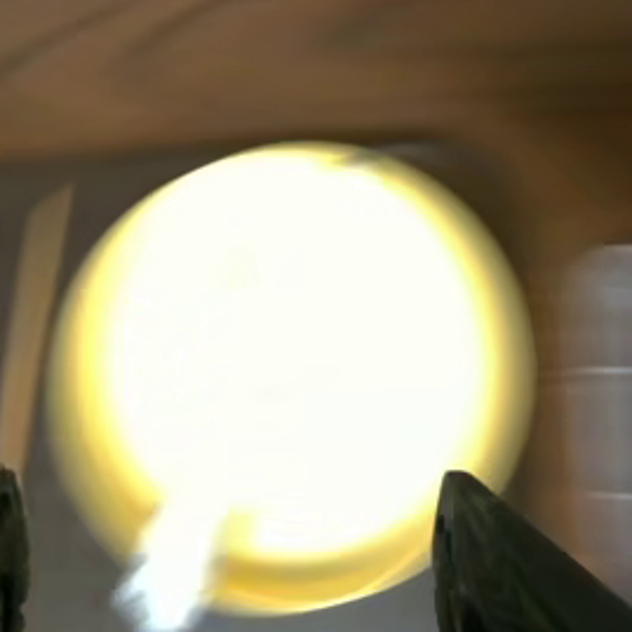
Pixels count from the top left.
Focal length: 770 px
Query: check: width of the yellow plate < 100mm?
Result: nope
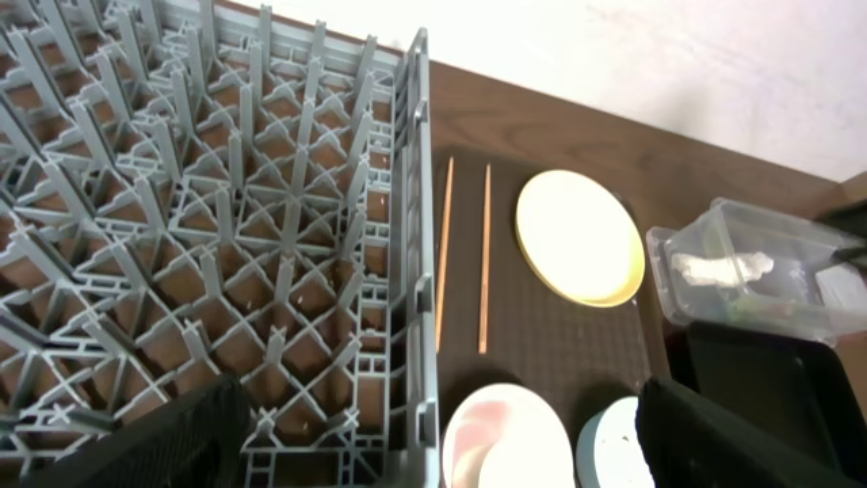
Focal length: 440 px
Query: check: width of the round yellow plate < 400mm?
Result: yep
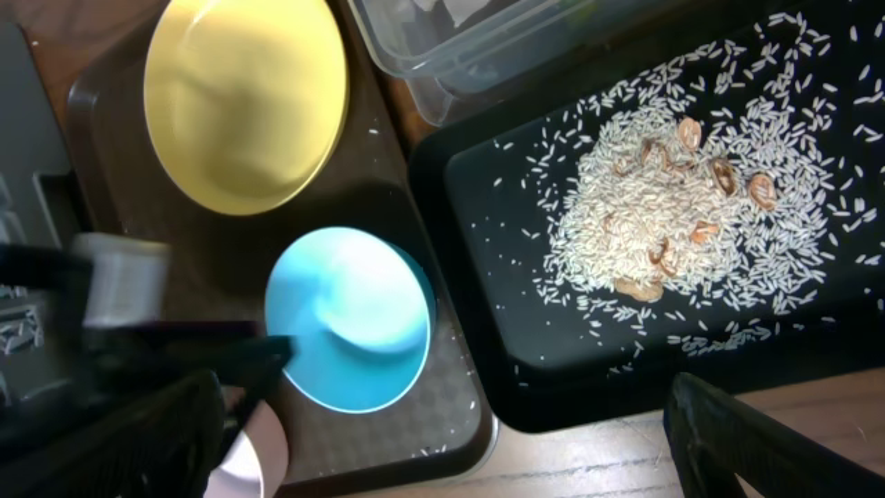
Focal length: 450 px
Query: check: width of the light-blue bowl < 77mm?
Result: nope
